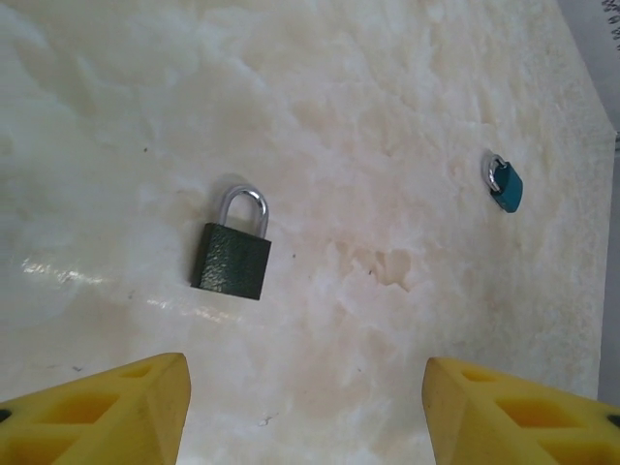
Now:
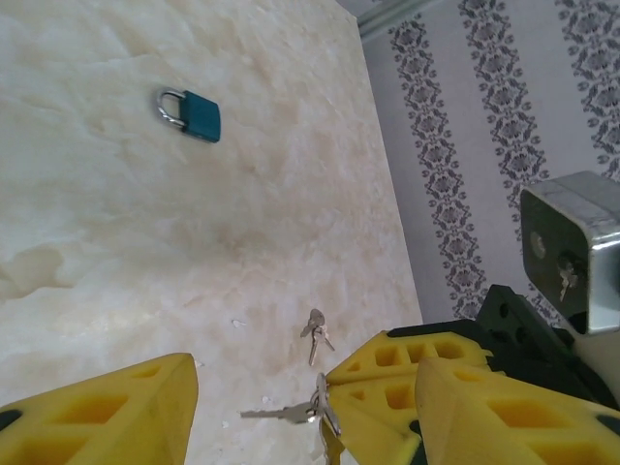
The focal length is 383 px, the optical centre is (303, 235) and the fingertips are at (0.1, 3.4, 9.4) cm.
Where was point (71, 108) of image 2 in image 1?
[444, 151]
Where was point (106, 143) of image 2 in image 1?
[452, 186]
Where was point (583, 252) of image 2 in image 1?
out of view
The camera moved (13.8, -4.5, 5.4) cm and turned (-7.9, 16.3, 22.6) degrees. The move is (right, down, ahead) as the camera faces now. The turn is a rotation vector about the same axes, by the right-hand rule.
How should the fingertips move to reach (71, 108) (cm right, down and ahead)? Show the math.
In image 1: (444, 151)
Lens distortion: small
Corrected for the turn = (444, 151) rotated by (7.9, -16.3, -22.6) degrees = (283, 73)
Disparity in x = 283 - 71 = 212 px
Pixels from centre = 283 - 303 = -20 px
Depth = (focal length · move right - pixels from centre · move ahead) / disparity = (383 · 13.8 - (-20) · 5.4) / 212 = (5285.4 - (-108)) / 212 = 5393.4 / 212 = 25.4 cm
Right of the camera ≈ -15.6 cm
Down from the camera ≈ -8.6 cm
Offset = (right, down, depth) - fingertips = (-15.6, -8.6, 25.4) - (0.1, 3.4, 9.4) = (-15.7, -12.0, 16.0) cm
Between the fingers? no
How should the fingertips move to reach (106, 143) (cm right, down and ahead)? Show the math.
In image 1: (452, 186)
Lens distortion: small
Corrected for the turn = (452, 186) rotated by (7.9, -16.3, -22.6) degrees = (303, 104)
Disparity in x = 303 - 106 = 197 px
Pixels from centre = 303 - 303 = 0 px
Depth = (focal length · move right - pixels from centre · move ahead) / disparity = (383 · 13.8 - 0 · 5.4) / 197 = (5285.4 - 0) / 197 = 5285.4 / 197 = 26.8 cm
Right of the camera ≈ -13.9 cm
Down from the camera ≈ -6.5 cm
Offset = (right, down, depth) - fingertips = (-13.9, -6.5, 26.8) - (0.1, 3.4, 9.4) = (-14.0, -9.9, 17.4) cm
Between the fingers? no
